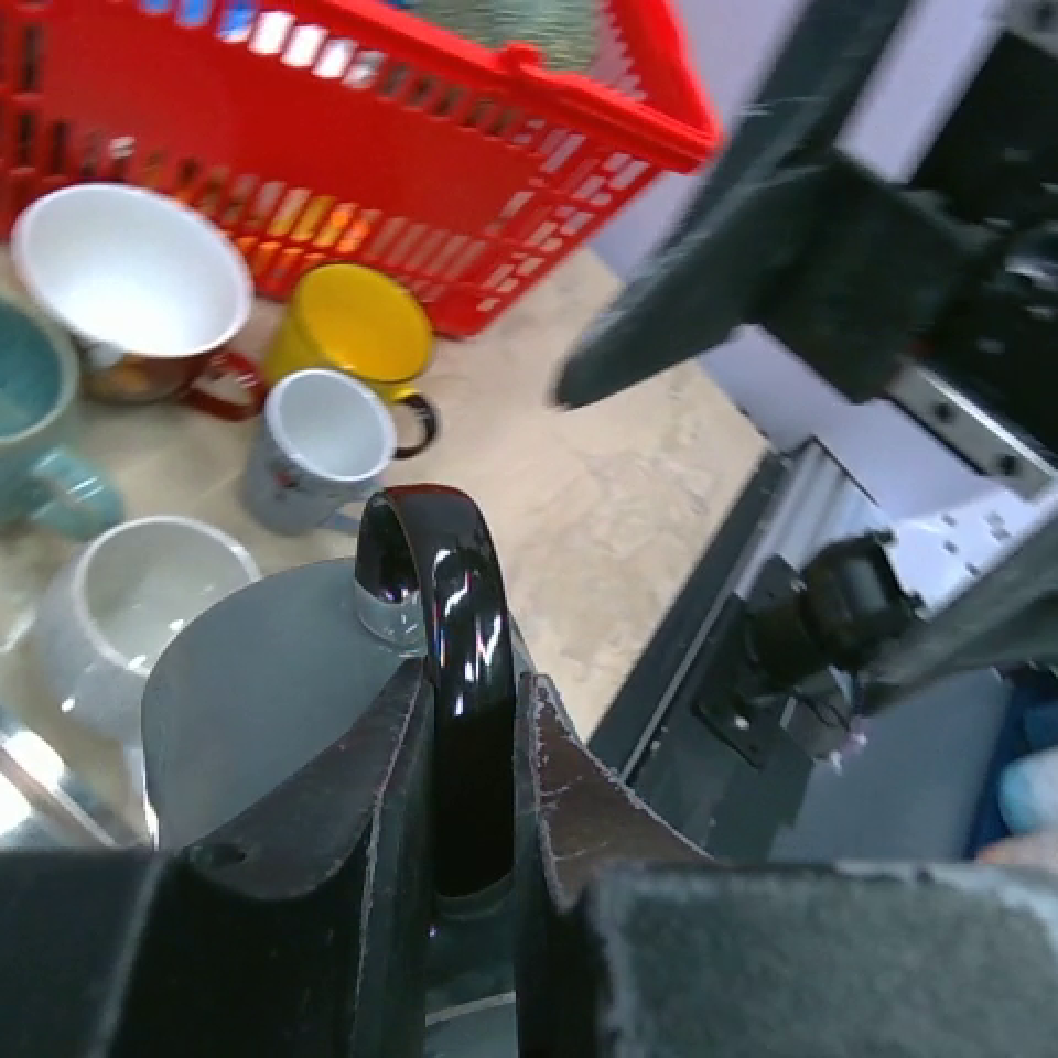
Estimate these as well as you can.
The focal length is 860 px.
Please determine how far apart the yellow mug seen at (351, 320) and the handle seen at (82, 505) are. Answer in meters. 0.20 metres
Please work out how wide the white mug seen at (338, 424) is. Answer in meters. 0.06 metres
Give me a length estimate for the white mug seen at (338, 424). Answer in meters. 0.10 metres
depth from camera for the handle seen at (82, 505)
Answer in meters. 0.38 metres
